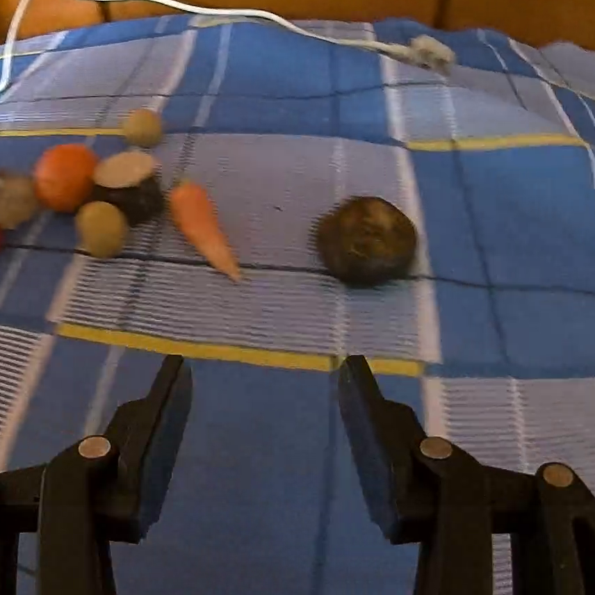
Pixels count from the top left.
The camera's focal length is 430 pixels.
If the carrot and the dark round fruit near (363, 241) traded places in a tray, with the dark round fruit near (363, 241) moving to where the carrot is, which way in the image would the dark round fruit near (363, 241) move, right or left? Left
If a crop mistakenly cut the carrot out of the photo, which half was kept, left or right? Right
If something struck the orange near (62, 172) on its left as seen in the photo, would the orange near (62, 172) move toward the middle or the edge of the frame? The middle
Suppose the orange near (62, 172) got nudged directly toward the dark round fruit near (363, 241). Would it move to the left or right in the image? Right
